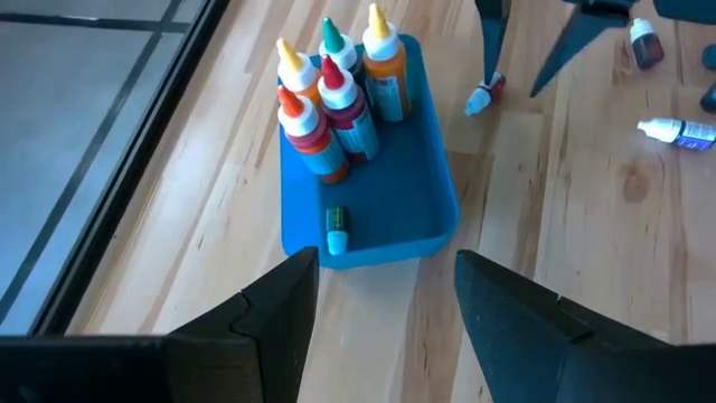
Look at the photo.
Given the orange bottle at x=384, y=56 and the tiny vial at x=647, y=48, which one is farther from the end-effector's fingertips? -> tiny vial
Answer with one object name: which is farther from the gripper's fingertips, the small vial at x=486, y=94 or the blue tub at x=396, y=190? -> small vial
